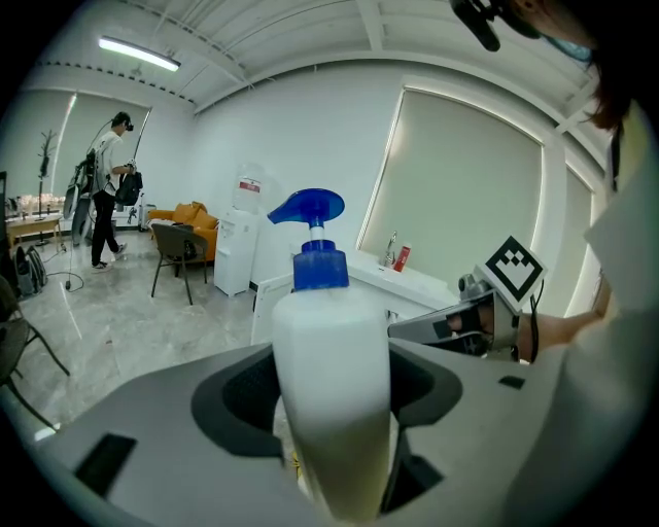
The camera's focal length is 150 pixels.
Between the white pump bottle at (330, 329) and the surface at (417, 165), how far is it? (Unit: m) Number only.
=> 1.540
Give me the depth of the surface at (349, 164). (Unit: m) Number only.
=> 1.188
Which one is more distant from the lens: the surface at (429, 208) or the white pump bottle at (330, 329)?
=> surface at (429, 208)
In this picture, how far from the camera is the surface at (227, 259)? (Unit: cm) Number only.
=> 136.4
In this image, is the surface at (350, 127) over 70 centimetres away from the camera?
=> yes
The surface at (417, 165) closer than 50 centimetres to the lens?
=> no
